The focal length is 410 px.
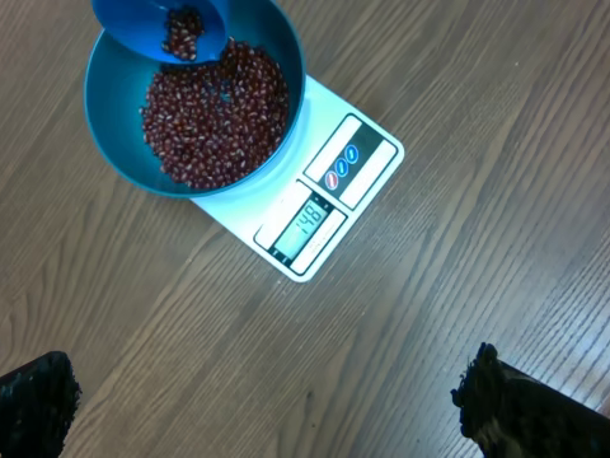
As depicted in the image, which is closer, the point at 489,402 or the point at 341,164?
the point at 489,402

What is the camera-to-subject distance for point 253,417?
14.65 inches

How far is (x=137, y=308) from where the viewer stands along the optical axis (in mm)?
388

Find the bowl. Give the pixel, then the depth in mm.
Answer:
[117,115], 326 mm

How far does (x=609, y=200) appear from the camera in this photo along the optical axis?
361 mm

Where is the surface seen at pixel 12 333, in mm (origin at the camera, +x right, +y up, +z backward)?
(-298, -107, -398)

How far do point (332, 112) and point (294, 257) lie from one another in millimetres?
131

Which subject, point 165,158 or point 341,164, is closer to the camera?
point 165,158

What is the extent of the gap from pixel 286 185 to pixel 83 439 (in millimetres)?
315

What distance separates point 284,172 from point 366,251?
10.2cm

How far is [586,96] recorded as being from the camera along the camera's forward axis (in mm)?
368

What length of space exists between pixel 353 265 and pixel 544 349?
172 millimetres

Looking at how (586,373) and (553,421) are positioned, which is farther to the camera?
(586,373)

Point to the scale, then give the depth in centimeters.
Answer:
(313, 202), 36.3 centimeters

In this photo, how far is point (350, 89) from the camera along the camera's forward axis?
1.265 feet

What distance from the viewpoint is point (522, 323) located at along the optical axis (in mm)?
360

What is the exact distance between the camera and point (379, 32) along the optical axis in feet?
1.270

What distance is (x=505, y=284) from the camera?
36.3 centimetres

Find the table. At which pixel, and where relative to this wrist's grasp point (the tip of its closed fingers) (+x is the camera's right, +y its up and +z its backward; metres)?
(505,152), offset (0.181, 0.101, -0.276)

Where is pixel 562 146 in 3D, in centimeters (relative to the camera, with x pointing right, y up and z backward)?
(22.0, 7.0, -36.7)
